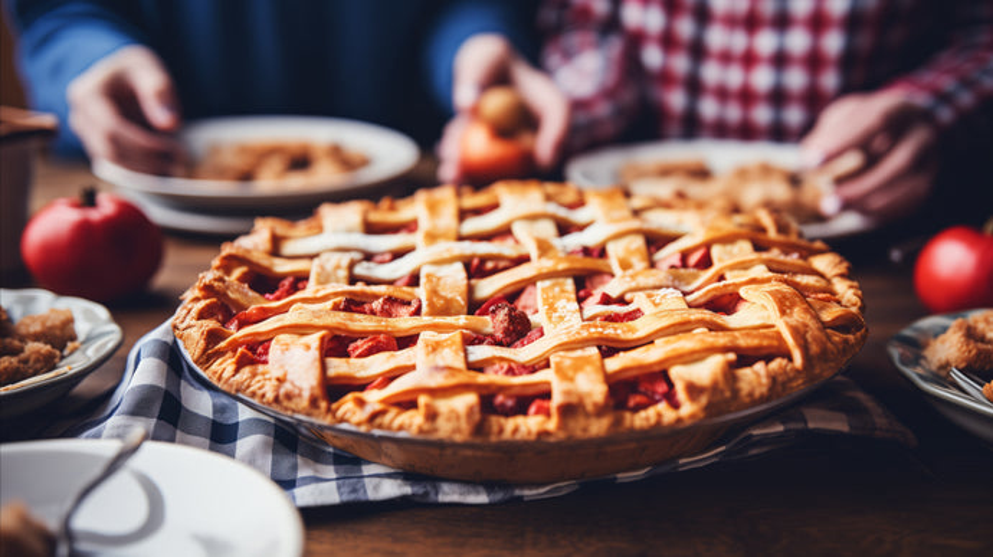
In real life, the ceramic pie dish is about 26.0 cm long.
In real life, the plate with crumbs at pixel 271,164 is about 22.1 cm long.
